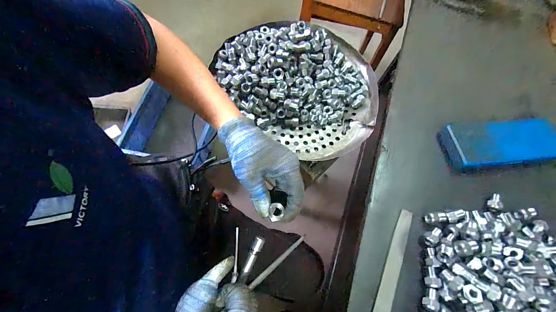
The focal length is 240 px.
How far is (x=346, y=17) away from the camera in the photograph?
3.036ft

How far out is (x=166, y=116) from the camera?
1122 millimetres

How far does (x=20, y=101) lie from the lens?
20.1 cm

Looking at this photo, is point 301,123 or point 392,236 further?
point 301,123

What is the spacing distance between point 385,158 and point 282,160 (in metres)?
0.293

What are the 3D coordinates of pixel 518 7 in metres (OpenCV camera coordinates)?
(0.665, -0.410, 0.669)

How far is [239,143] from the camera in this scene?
27.2cm

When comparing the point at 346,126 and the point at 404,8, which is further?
the point at 404,8

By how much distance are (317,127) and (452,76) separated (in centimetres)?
64.5

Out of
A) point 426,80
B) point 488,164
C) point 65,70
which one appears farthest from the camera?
point 426,80

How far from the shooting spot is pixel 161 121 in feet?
3.687

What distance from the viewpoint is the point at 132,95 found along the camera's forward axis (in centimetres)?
106.2

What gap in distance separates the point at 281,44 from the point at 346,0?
0.865 meters

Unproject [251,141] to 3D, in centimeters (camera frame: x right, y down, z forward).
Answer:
(-3.0, -1.7, 27.4)

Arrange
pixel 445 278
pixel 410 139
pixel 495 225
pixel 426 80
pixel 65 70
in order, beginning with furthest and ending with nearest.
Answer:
pixel 426 80 > pixel 410 139 > pixel 495 225 > pixel 445 278 > pixel 65 70

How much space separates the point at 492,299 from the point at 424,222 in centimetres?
12.6

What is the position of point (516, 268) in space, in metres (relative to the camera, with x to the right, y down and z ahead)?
(0.361, 0.171, 0.367)

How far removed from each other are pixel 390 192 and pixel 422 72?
67.1 centimetres

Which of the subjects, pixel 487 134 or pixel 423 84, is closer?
pixel 487 134

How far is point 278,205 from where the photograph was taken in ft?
0.930

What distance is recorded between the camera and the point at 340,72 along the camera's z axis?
564 millimetres

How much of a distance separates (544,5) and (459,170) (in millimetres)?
586

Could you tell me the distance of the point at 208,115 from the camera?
29.8 centimetres
